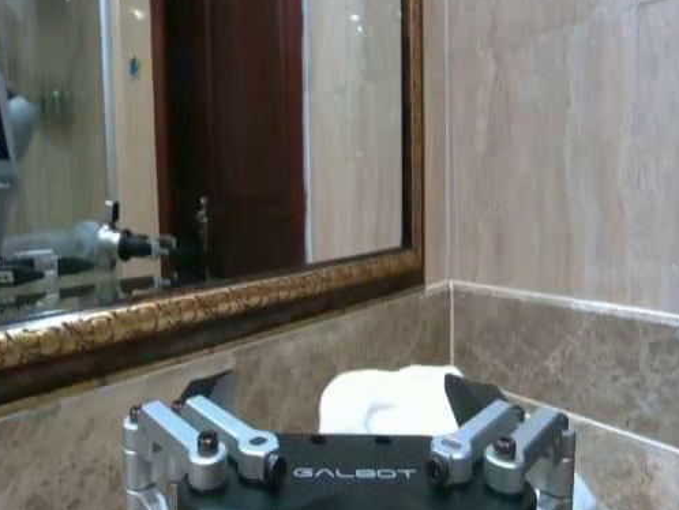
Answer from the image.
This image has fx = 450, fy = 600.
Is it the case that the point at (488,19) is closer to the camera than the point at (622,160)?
no

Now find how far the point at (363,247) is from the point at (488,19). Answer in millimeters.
377 mm

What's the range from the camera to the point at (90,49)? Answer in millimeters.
1853 mm

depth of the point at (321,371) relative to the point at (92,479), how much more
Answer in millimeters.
184 mm

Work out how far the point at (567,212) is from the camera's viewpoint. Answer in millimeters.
636 mm

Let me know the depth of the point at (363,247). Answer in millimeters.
891 mm

